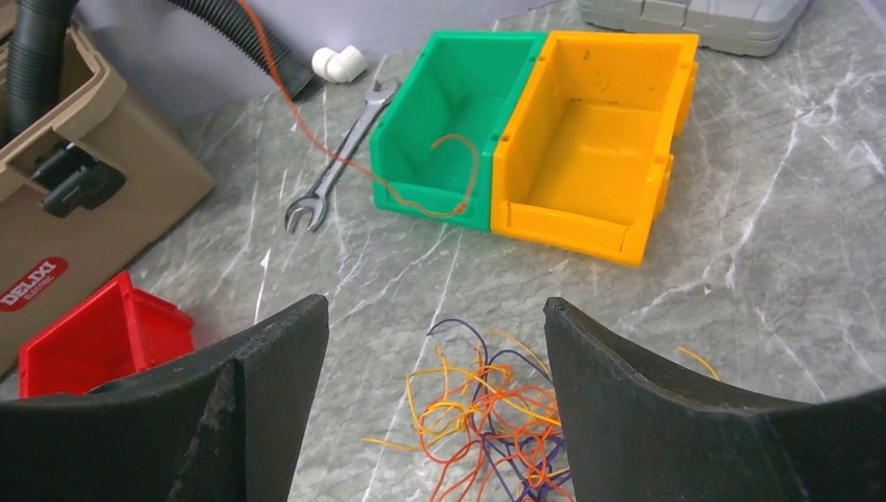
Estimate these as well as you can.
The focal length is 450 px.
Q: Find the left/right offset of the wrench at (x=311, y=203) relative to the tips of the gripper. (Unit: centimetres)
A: left: 14.8 cm
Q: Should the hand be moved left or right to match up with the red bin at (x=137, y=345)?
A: left
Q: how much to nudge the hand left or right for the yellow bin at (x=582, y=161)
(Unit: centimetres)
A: right: 12.5 cm
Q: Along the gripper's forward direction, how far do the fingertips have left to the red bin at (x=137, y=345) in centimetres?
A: roughly 9.6 cm
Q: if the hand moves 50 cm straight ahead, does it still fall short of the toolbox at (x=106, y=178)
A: no
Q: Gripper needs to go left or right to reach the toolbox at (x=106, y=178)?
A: left
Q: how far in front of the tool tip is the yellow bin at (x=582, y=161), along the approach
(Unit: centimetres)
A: roughly 24.7 cm
